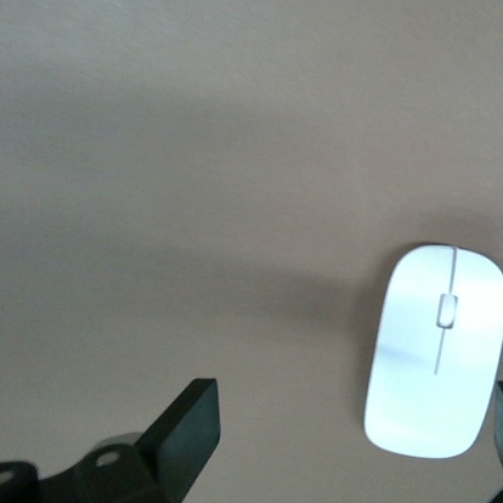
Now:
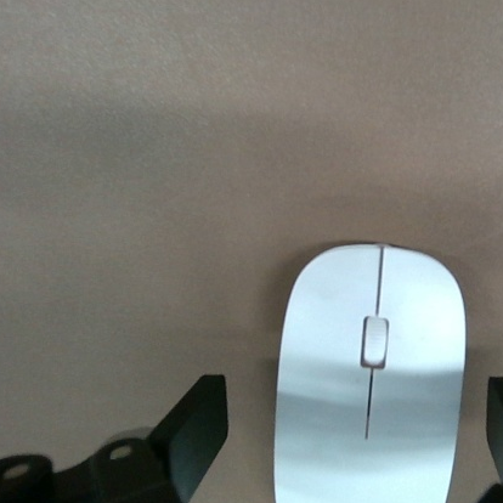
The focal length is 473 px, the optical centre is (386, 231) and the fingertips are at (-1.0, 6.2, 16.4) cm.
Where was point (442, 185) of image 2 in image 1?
[498, 208]
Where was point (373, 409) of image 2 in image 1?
[441, 357]
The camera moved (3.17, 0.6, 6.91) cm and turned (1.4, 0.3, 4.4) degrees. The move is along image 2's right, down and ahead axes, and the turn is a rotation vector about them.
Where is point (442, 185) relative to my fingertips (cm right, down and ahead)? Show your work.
Match in image 1: (498, 208)
Lens distortion: small
With the camera's turn undone = (498, 208) rotated by (-1.4, -0.3, -4.4) degrees = (494, 211)
Disparity in x = 494 − 442 = 52 px
Pixels from centre = 494 − 386 = 108 px
Depth = (focal length × move right − pixels from centre × move ahead) / disparity = (473 × 3.17 − 108 × 6.91) / 52 = (1499.41 − 746.28) / 52 = 753.13 / 52 = 14.5 cm
Right of the camera = (x − centre x) × depth / focal length = (442 − 386) × 14.5 / 473 = 1.7 cm
Down from the camera = (y − centre y) × depth / focal length = (185 − 231) × 14.5 / 473 = -1.4 cm
From the fingertips = (right, down, depth) − fingertips = (1.7, -1.4, 14.5) − (-1.0, 6.2, 16.4) = (2.7, -7.6, -1.9) cm
Is that point where the fingertips would close? no
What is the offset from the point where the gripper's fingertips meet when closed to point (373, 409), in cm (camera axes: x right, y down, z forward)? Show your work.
Match in image 1: (441, 357)
Lens distortion: small
With the camera's turn undone = (441, 357) rotated by (-1.4, -0.3, -4.4) degrees = (449, 365)
Disparity in x = 449 − 373 = 76 px
Pixels from centre = 449 − 386 = 63 px
Depth = (focal length × move right − pixels from centre × move ahead) / disparity = (473 × 3.17 − 63 × 6.91) / 76 = (1499.41 − 435.33) / 76 = 1064.08 / 76 = 14.0 cm
Right of the camera = (x − centre x) × depth / focal length = (373 − 386) × 14.0 / 473 = -0.4 cm
Down from the camera = (y − centre y) × depth / focal length = (409 − 231) × 14.0 / 473 = 5.3 cm
From the fingertips = (right, down, depth) − fingertips = (-0.4, 5.3, 14.0) − (-1.0, 6.2, 16.4) = (0.6, -0.9, -2.4) cm
Is that point where the fingertips would close? maybe
